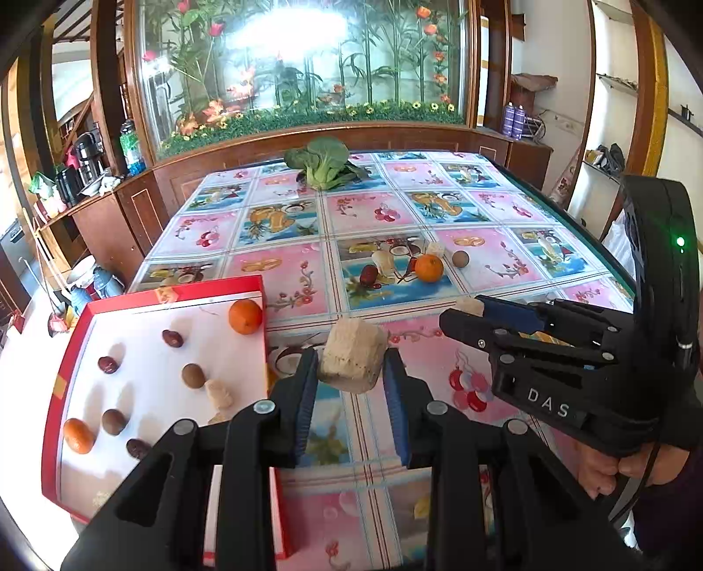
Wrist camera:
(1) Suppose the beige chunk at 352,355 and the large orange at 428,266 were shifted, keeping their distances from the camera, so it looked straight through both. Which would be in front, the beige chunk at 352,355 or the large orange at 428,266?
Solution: The beige chunk
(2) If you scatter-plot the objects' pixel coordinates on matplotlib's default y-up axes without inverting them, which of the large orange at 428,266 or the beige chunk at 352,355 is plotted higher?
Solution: The beige chunk
